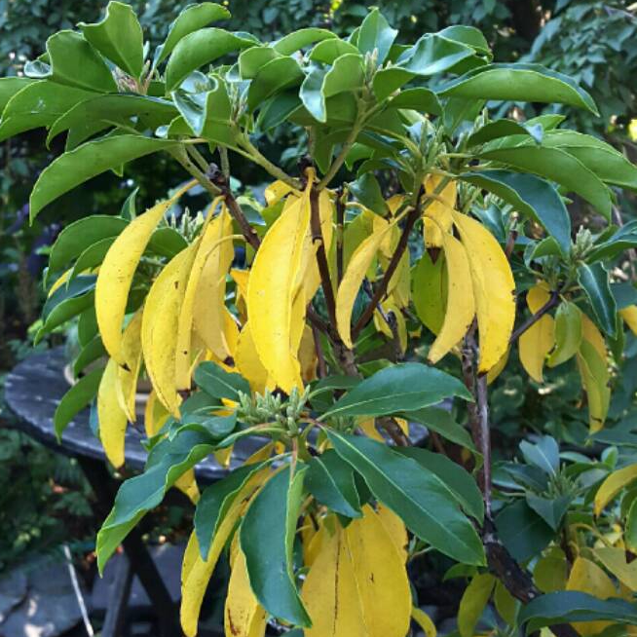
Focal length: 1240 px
will need to grip the green leaf @ (275,545), how wide is it
Tell me briefly. 3.2 cm
Give your best guess for how wide the thin twig @ (388,273) is. Tell me briefly. 0.6 cm
What's your best estimate of how long the yellow leaf @ (278,292) is? Tell me briefly. I'd guess 13.3 cm.
Along the viewing direction, how far away is the brown stem @ (321,252)? Tell me briefly. It's about 85.6 cm away.
What's the spatial distance between the green leaf @ (275,545) and the yellow leaf @ (278,292)? Tell me briefly. About 15.8 cm apart.
